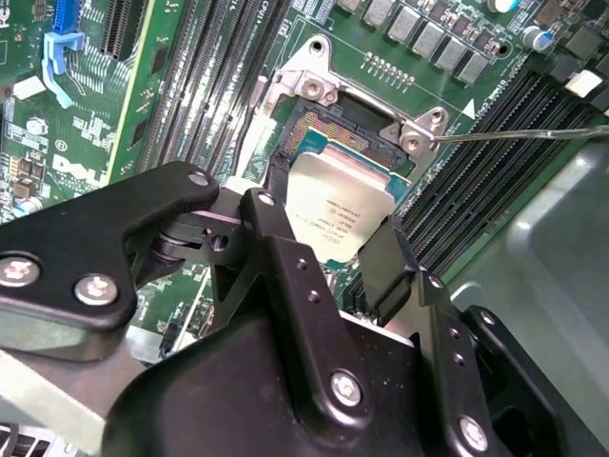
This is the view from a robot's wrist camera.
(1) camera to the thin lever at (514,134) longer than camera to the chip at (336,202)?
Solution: No.
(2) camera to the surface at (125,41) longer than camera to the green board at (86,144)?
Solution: No.
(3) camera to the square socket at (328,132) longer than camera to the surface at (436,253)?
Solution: No.
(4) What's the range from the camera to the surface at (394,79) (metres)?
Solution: Approx. 0.147 m.
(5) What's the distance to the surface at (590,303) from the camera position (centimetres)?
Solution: Approx. 13.6 cm.
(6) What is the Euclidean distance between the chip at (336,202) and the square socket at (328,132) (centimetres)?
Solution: Approx. 3.1 cm.
